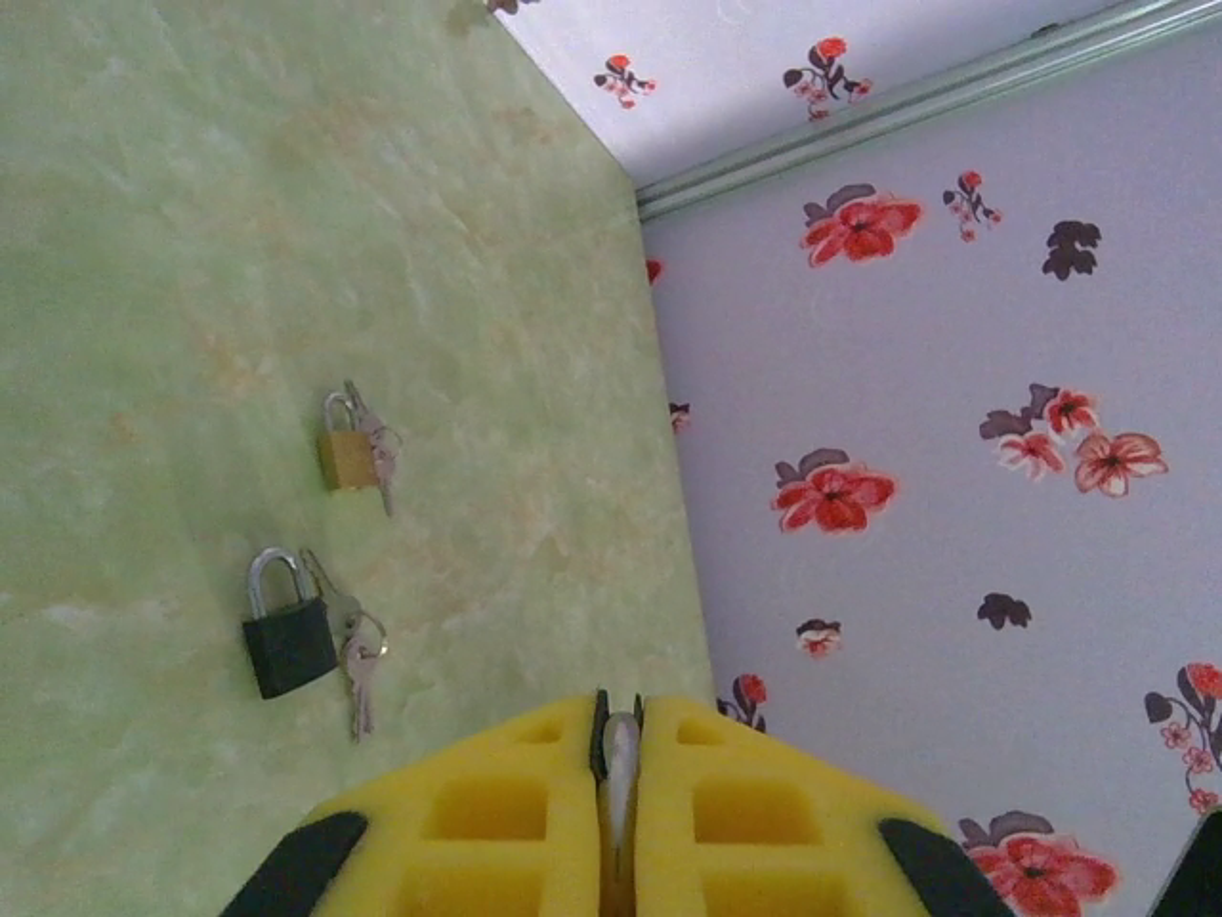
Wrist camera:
If you read the photo like a line of English text, does the brass padlock at column 346, row 449 come after or before the middle?
before
In photo terms, if a rope tied to the brass padlock at column 346, row 449 is pulled rightwards, does the brass padlock at column 346, row 449 move toward the centre or away from the centre?
toward the centre
